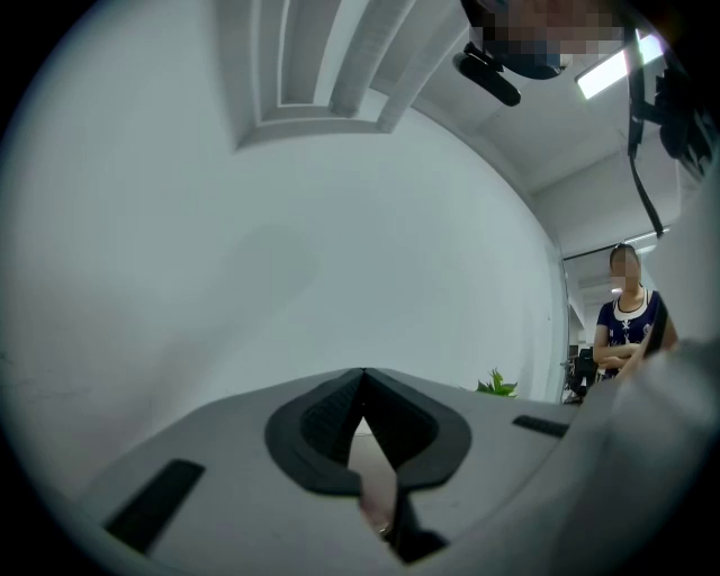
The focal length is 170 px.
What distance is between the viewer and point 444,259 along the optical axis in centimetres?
59.9

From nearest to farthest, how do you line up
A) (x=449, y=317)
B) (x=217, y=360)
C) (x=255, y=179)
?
1. (x=217, y=360)
2. (x=255, y=179)
3. (x=449, y=317)

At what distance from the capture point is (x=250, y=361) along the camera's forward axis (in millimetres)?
347

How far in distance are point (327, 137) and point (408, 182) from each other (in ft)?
1.19

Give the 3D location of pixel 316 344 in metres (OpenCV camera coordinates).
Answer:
(-0.116, 0.146, 0.409)

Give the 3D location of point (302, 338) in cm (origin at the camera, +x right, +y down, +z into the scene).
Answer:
(-15.1, 12.7, 40.0)

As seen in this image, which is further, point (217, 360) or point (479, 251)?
point (479, 251)

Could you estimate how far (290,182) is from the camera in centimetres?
44.5

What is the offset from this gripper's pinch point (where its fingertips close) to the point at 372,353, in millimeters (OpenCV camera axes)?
(21, 133, 345)

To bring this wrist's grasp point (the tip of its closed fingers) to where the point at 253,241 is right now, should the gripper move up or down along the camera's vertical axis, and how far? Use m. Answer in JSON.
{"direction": "up", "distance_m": 0.174}

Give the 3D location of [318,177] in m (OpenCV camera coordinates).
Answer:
(-0.140, -0.354, 0.478)

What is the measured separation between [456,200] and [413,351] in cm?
70.4

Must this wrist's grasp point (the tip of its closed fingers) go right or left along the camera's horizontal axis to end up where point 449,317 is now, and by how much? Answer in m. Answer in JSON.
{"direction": "right", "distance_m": 0.305}

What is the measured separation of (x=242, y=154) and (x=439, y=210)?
2.497 ft

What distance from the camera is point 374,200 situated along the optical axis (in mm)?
531

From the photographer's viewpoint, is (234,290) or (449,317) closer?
(234,290)

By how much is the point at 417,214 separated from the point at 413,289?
0.29 meters

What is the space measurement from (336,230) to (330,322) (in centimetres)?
26.1

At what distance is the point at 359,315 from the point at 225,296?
1.145 feet

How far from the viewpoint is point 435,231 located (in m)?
0.61

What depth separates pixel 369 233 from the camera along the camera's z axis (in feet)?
1.66

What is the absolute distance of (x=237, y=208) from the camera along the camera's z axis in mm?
383

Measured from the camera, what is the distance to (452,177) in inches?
28.65

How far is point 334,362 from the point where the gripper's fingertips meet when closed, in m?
0.35

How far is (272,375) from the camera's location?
36.0 cm

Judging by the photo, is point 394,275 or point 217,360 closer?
point 217,360

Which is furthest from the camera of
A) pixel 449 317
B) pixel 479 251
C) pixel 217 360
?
pixel 479 251
